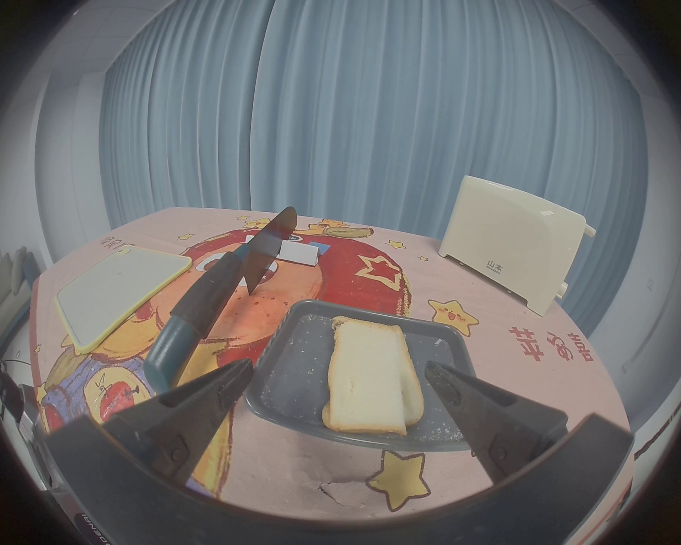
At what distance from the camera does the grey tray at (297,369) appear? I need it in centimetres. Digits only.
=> 11.8
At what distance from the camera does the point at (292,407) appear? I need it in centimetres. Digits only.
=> 9.4
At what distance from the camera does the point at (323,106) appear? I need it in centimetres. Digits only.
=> 69.3
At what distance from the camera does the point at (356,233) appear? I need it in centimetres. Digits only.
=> 38.9
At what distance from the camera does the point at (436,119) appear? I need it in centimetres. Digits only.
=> 61.7
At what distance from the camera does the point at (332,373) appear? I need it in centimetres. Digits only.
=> 10.4
